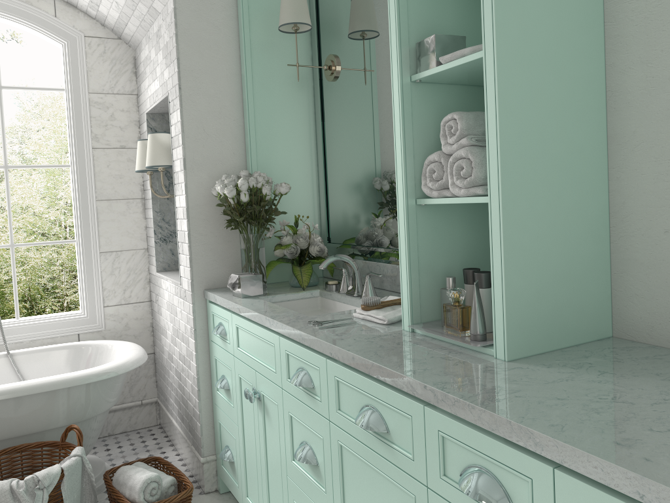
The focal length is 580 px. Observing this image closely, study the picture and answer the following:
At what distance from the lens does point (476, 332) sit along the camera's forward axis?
174cm

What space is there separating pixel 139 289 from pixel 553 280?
3283 millimetres

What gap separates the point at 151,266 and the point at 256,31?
186cm

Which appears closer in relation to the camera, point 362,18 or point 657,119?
point 657,119

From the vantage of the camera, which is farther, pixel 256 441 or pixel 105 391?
pixel 105 391

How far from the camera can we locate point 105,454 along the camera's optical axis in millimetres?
3824

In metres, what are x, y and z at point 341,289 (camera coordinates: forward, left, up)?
(2.87, -0.03, -0.31)

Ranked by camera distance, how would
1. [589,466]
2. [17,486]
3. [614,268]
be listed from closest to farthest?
[589,466] → [614,268] → [17,486]

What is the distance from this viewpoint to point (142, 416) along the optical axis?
424cm

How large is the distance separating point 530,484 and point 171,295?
9.33 feet

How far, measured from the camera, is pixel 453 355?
5.48 feet

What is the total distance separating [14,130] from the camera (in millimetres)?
8264

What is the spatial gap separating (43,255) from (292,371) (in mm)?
7491

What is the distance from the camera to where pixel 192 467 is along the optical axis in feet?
11.4

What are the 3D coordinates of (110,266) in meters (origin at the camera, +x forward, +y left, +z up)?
(4.12, 1.59, -0.28)

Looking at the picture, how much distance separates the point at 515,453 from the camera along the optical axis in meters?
1.18

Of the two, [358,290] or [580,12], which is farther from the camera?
[358,290]

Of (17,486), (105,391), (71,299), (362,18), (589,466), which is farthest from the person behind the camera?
(71,299)

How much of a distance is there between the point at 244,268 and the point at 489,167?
1.76 m

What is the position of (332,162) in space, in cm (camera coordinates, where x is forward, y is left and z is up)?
(332, 1, 37)

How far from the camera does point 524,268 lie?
161cm

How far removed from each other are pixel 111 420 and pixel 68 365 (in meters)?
0.67

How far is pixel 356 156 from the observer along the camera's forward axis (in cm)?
307
